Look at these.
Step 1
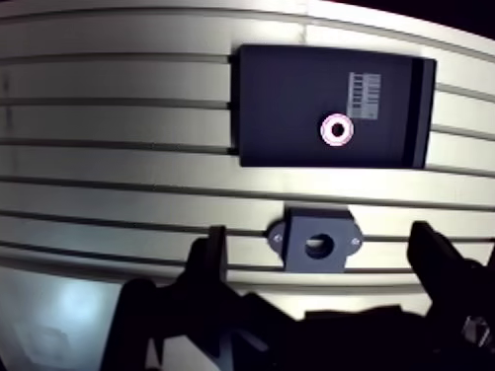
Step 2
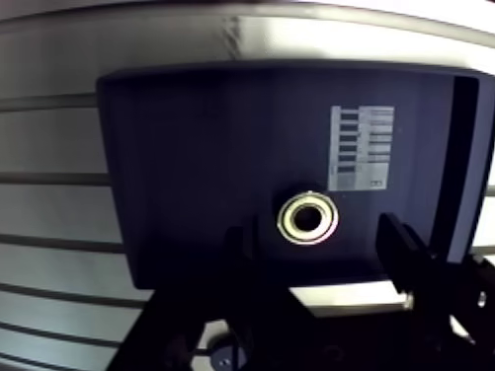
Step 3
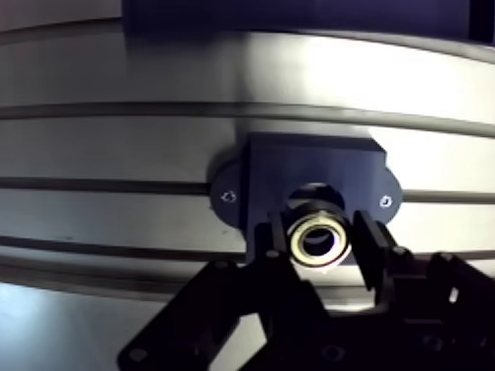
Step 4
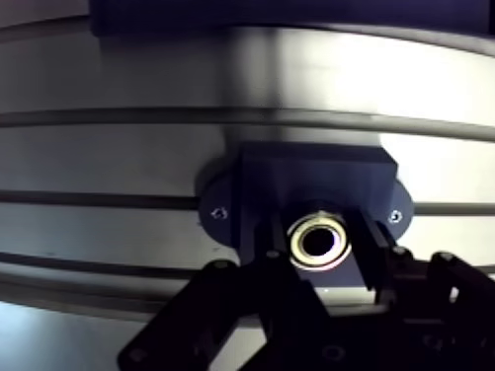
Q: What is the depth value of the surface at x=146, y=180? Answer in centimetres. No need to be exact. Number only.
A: 20
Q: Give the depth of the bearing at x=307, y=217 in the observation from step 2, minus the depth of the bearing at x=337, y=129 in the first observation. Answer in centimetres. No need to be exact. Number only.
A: -18
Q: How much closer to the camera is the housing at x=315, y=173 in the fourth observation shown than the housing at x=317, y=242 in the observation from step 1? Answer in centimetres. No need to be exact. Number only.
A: 29
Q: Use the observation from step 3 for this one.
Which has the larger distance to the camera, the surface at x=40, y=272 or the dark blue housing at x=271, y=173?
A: surface at x=40, y=272
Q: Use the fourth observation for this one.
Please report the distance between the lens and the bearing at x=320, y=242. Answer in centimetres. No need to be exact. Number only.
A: 18
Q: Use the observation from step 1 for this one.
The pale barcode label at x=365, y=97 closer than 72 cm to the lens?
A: Yep
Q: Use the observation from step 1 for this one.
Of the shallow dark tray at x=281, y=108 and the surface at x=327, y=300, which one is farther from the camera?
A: surface at x=327, y=300
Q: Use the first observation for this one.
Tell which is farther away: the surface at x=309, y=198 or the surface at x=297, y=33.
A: surface at x=309, y=198
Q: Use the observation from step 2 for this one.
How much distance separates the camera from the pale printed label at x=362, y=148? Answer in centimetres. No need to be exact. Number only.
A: 20
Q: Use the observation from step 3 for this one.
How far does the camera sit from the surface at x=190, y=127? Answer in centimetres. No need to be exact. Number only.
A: 22
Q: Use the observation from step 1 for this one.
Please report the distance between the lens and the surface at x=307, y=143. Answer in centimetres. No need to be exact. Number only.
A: 41
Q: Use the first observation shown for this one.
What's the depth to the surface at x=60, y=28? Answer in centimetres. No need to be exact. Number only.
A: 36
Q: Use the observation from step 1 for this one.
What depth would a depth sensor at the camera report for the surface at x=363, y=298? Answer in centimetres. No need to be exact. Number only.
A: 48
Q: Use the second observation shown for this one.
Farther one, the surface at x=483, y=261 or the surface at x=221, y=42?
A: surface at x=221, y=42
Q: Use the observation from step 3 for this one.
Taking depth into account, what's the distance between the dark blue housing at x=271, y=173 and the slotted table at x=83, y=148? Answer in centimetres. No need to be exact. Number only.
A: 12
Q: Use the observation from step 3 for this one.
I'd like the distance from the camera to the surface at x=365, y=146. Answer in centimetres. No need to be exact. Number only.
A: 20
